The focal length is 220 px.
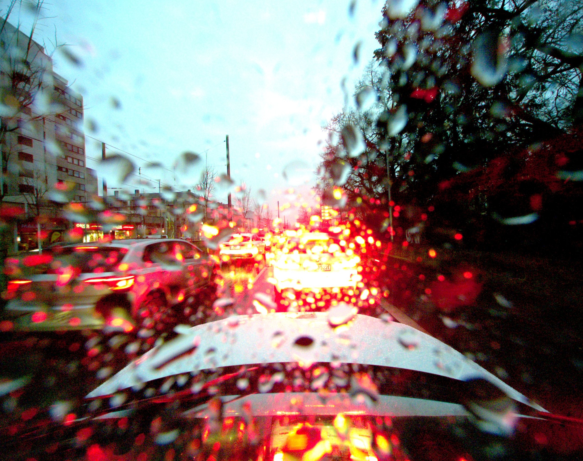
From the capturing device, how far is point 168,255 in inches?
153

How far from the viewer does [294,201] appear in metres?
36.0

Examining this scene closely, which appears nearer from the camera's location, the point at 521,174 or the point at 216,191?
the point at 521,174

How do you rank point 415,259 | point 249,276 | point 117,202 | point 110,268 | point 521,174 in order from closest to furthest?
point 110,268 → point 521,174 → point 415,259 → point 249,276 → point 117,202

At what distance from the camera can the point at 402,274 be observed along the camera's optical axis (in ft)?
24.4

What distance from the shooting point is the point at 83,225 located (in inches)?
1521

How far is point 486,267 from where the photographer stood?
533 centimetres

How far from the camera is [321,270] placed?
4.31m

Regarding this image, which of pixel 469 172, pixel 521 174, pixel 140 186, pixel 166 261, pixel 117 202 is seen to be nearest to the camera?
pixel 166 261

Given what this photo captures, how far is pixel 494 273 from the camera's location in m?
5.10

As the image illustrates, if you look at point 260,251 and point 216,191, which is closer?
point 260,251

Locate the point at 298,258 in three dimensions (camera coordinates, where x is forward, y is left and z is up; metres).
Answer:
(4.32, -0.05, -0.56)

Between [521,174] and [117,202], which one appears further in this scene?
[117,202]

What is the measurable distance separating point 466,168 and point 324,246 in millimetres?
5582

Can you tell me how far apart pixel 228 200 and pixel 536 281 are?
1858 centimetres

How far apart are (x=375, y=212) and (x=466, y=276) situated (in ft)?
32.0

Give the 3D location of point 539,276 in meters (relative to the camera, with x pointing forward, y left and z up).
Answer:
(4.15, -4.64, -0.89)

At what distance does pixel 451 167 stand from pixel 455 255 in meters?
2.96

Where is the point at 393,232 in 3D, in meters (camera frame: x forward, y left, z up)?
(14.07, -6.28, -0.24)

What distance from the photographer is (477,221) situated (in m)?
6.89

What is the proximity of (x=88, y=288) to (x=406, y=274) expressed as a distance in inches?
308

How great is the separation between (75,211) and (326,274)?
1924 inches

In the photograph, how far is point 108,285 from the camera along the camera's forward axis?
9.17 ft
